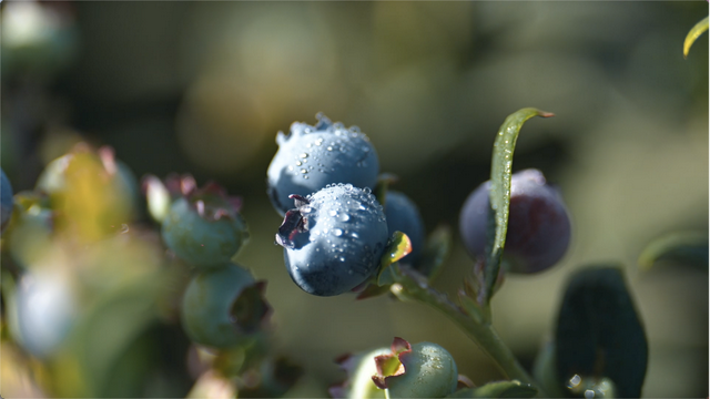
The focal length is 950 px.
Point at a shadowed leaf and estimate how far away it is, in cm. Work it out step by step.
Pixel: (677, 249)
Edge pixels: (639, 256), (707, 246)
Size in pixels = √((707 − 639)² + (256 − 246)²) = 69 px
True size ≈ 1.2 cm
Depth = focal length × true size ÷ size in pixels = 950 × 1.2 ÷ 69 = 16.5 cm
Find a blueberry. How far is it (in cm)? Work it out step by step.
Pixel: (320, 161)
Edge pixels: (267, 175), (372, 146)
Size in pixels = √((372 − 267)² + (175 − 146)²) = 109 px
True size ≈ 1.5 cm
Depth = focal length × true size ÷ size in pixels = 950 × 1.5 ÷ 109 = 13.1 cm
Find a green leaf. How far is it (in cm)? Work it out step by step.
Pixel: (501, 192)
Edge pixels: (486, 300), (515, 112)
Size in pixels = √((515 − 486)² + (300 − 112)²) = 190 px
True size ≈ 2.7 cm
Depth = focal length × true size ÷ size in pixels = 950 × 2.7 ÷ 190 = 13.5 cm
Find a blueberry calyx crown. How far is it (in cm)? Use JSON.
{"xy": [293, 223], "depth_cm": 12.5}
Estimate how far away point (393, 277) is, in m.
0.130
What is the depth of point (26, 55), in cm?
21.4
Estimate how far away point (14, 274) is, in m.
0.149
